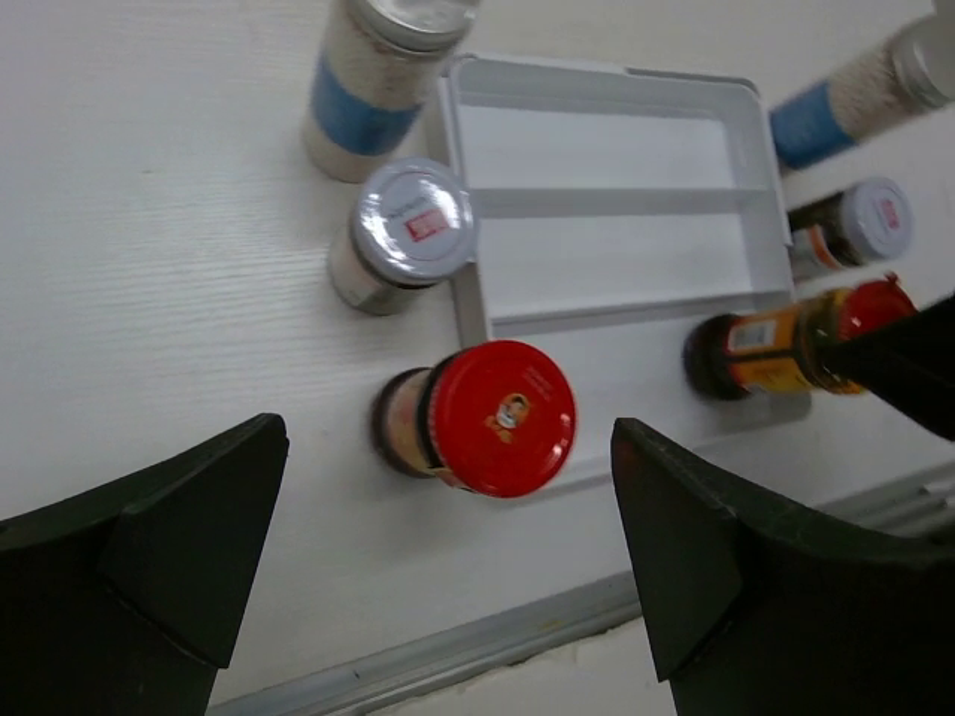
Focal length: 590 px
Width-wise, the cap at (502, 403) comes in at 2.5 inches.
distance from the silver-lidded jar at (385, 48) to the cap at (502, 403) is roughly 6.1 inches
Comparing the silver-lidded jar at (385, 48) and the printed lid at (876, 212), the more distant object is the printed lid.
